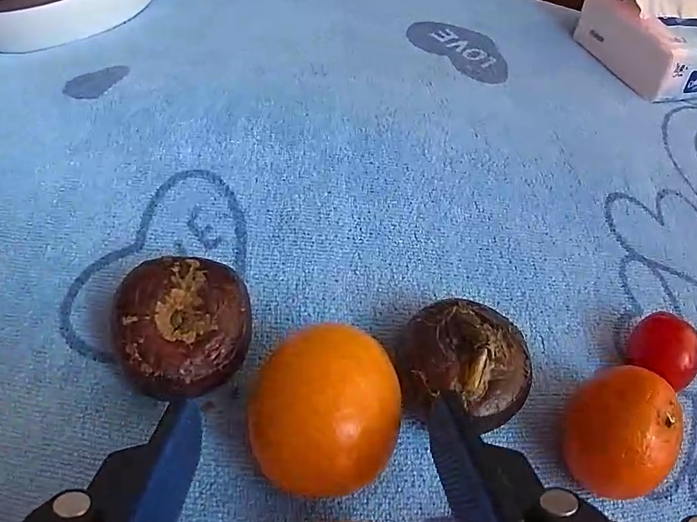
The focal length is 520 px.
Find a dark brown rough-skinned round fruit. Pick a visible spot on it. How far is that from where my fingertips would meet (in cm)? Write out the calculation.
Where the fingertips would meet: pixel (314, 405), depth ≈ 13.1 cm
Dark brown rough-skinned round fruit: pixel (181, 324), depth ≈ 13.3 cm
Ahead = object depth − fingertip depth = 13.3 − 13.1 = 0.2 cm
Right of the fingertips ≈ -3.5 cm
Down from the fingertips ≈ -2.0 cm
Total distance = √(ahead² + right² + down²) = √(0.2² + (-3.5)² + (-2.0)²) = 4.0 cm
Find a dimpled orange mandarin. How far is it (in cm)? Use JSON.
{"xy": [622, 431], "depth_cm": 11.4}
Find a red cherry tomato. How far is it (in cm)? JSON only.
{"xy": [665, 349], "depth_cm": 14.2}
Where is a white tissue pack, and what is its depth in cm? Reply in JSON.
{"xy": [656, 45], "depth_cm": 27.2}
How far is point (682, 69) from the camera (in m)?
0.276
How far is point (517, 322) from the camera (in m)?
0.168
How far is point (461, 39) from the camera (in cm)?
30.1
